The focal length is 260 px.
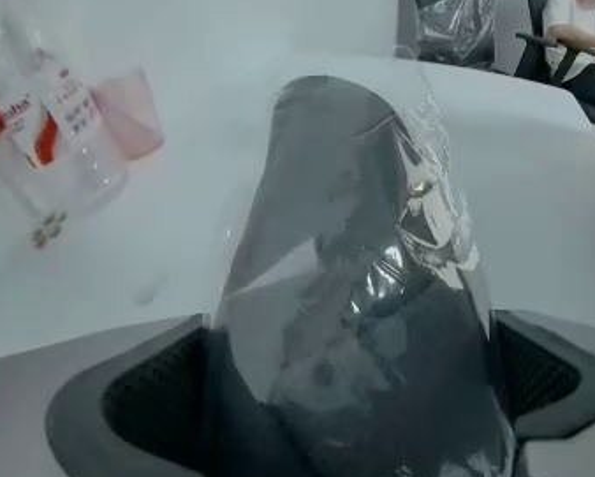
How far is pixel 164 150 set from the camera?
325 mm

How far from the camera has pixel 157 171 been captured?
29.8 cm

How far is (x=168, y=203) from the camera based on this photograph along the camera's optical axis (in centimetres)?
25.9

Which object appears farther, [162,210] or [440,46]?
[440,46]

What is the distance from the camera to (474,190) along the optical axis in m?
0.19

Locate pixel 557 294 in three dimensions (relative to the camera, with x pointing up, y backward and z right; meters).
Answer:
(-0.047, -0.128, 0.169)

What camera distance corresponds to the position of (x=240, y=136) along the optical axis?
311 millimetres

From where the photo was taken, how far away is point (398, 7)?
1012 mm

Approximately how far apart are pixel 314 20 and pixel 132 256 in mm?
683

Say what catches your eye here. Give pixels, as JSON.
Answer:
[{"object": "bagged slipper", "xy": [351, 317]}]

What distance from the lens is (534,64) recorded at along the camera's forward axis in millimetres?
799

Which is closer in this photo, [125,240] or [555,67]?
[125,240]

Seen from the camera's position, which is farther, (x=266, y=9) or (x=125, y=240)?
(x=266, y=9)

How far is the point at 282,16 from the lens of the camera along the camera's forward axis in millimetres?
460

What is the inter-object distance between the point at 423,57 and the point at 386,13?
293 mm

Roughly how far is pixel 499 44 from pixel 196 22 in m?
1.64

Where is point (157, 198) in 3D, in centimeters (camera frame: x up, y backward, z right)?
(3.8, -26.7, -14.6)

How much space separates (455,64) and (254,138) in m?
1.36
